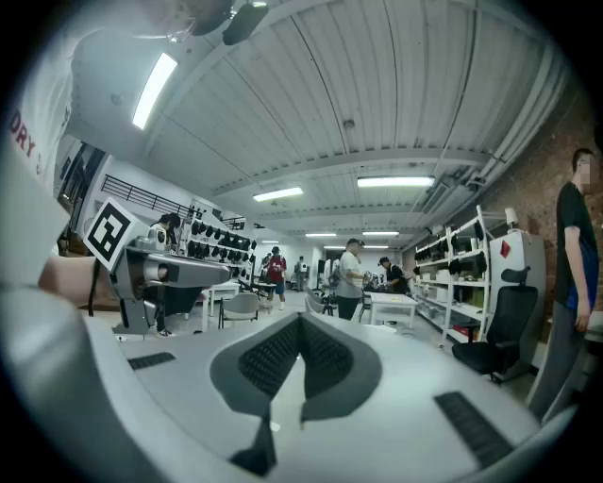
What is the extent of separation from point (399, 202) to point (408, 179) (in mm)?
1557

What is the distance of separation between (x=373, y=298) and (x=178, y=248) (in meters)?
3.837

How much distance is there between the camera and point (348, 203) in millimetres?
3431

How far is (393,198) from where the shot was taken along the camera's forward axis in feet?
9.496

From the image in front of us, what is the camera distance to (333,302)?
383.4 centimetres

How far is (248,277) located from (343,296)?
283.5 cm

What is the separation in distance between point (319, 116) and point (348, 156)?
0.733 m

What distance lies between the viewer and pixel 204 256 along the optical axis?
2.691 m

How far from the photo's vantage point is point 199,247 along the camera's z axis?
256.8 cm

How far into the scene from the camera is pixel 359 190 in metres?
2.821

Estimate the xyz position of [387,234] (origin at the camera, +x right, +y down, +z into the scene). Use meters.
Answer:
(2.752, -0.229, 4.121)

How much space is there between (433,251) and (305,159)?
3.333 m

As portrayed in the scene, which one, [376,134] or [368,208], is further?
[368,208]

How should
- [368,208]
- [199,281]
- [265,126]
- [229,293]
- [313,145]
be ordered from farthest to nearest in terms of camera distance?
1. [368,208]
2. [229,293]
3. [313,145]
4. [265,126]
5. [199,281]

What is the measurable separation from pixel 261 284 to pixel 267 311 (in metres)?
0.737

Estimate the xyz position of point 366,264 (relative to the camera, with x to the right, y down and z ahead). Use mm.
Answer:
(2402, 856, 4912)

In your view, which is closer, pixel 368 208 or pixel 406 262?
pixel 368 208

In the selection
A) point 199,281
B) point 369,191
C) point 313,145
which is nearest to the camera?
point 199,281

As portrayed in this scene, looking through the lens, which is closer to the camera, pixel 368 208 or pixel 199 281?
pixel 199 281

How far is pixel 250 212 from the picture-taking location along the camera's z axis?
4486 millimetres

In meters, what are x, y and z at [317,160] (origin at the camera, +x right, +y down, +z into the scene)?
(0.254, -1.301, 2.093)

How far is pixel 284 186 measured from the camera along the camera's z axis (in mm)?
2974

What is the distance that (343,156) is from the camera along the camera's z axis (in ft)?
6.291
